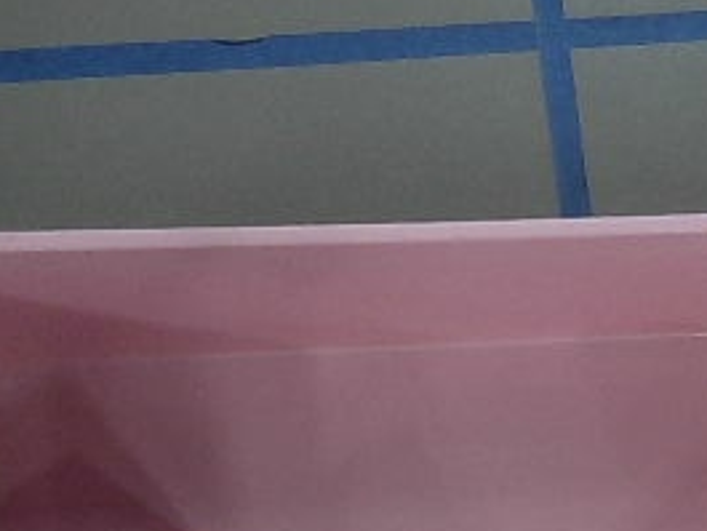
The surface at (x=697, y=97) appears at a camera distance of 39 centimeters.
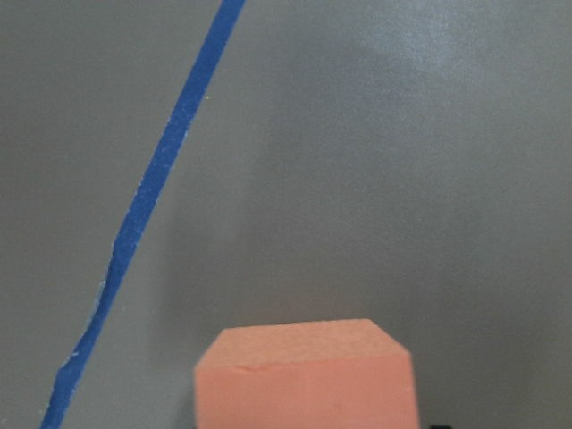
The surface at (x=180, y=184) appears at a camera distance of 18 centimeters.
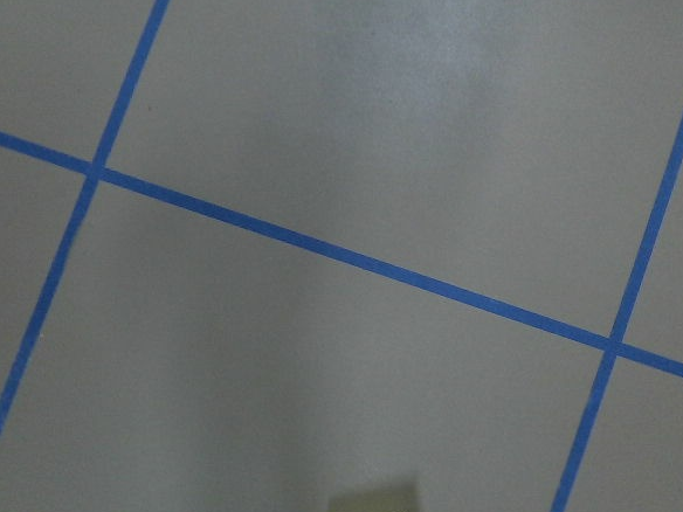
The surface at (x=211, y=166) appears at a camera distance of 39 centimeters.
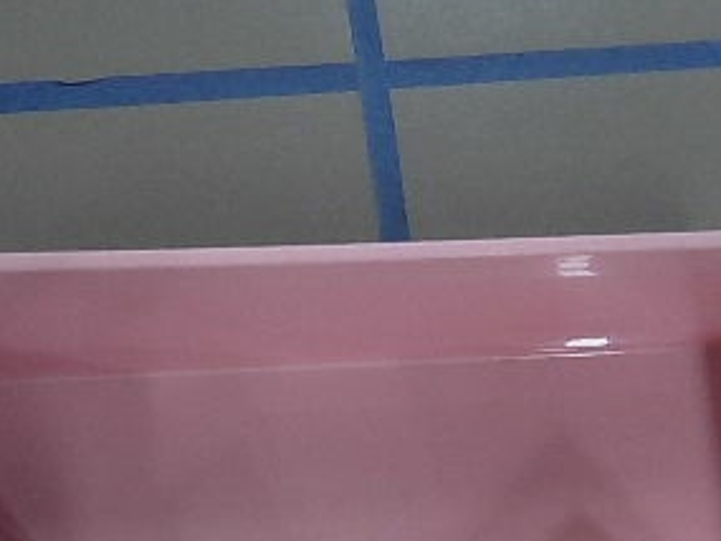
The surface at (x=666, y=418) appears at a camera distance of 38 centimeters.
